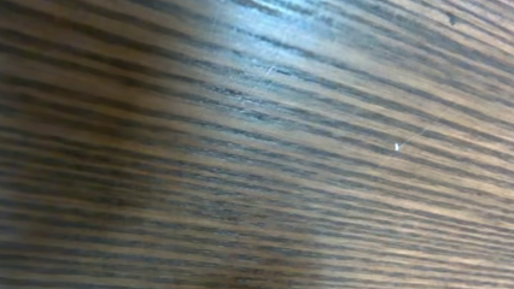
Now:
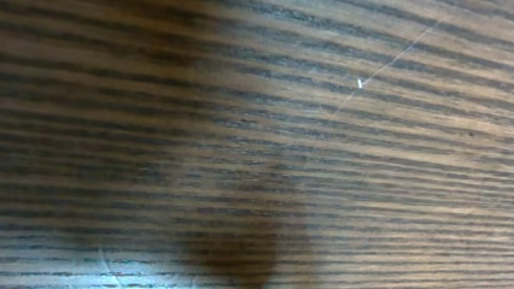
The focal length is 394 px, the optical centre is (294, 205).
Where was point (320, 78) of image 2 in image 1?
[367, 141]
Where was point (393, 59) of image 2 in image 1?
[423, 130]
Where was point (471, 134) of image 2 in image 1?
[479, 193]
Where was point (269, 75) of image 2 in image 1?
[330, 136]
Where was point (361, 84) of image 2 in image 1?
[397, 148]
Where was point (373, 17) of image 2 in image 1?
[410, 97]
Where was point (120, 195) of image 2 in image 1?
[196, 230]
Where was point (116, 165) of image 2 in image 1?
[198, 203]
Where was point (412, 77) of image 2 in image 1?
[435, 145]
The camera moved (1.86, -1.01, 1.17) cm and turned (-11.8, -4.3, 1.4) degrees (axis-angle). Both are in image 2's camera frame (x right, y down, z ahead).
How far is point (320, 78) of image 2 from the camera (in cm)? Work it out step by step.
Match in image 1: (367, 141)
Lens distortion: small
With the camera's turn undone = (367, 141) rotated by (11.8, 4.3, -1.4) degrees = (401, 49)
Disparity in x = 401 - 320 = 81 px
Pixels from centre = 401 - 294 = 107 px
Depth = (focal length * move right - pixels from centre * move ahead) / disparity = (394 * 1.86 - 107 * 1.17) / 81 = (732.84 - 125.19) / 81 = 607.65 / 81 = 7.5 cm
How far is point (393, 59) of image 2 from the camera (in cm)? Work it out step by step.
Match in image 1: (423, 130)
Lens distortion: small
With the camera's turn undone = (423, 130) rotated by (11.8, 4.3, -1.4) degrees = (463, 34)
Disparity in x = 463 - 393 = 70 px
Pixels from centre = 463 - 294 = 169 px
Depth = (focal length * move right - pixels from centre * move ahead) / disparity = (394 * 1.86 - 169 * 1.17) / 70 = (732.84 - 197.73) / 70 = 535.11 / 70 = 7.6 cm
